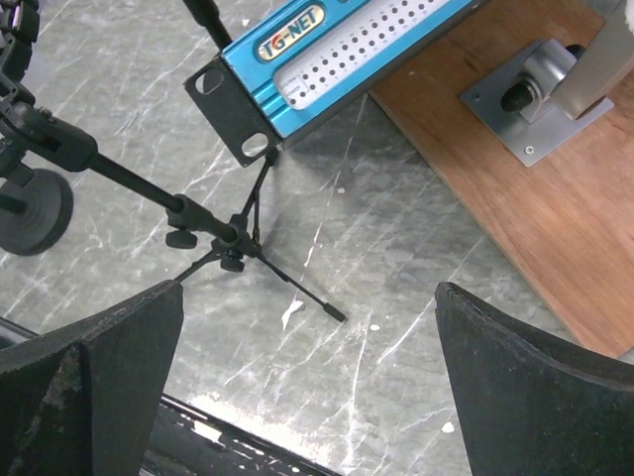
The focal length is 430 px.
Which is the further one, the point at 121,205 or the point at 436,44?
the point at 121,205

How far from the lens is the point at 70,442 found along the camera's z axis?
8.6 centimetres

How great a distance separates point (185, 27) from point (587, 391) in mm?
605

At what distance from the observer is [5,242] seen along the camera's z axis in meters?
0.515

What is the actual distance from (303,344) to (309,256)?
8.7 centimetres

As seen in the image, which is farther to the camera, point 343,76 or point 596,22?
point 596,22

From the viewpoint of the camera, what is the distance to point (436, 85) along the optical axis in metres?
0.437

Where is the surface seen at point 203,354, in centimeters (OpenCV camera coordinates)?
(-11.6, 11.9, 44.0)

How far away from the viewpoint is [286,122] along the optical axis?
0.580 ft

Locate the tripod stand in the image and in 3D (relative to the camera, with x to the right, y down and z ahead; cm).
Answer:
[227,238], at (-7.8, 0.0, 37.5)

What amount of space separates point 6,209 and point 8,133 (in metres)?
0.393

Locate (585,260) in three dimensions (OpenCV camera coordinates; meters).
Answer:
(0.233, 0.019, 0.367)

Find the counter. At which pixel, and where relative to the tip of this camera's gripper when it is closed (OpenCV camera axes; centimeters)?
(370, 248), offset (5.7, -0.8, 27.6)

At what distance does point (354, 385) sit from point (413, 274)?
0.387ft

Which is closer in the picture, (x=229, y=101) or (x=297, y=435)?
(x=229, y=101)

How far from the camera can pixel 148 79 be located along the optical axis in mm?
542

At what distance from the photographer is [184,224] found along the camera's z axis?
304mm

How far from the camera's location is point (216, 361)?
17.13 inches

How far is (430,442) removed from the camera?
1.224 ft
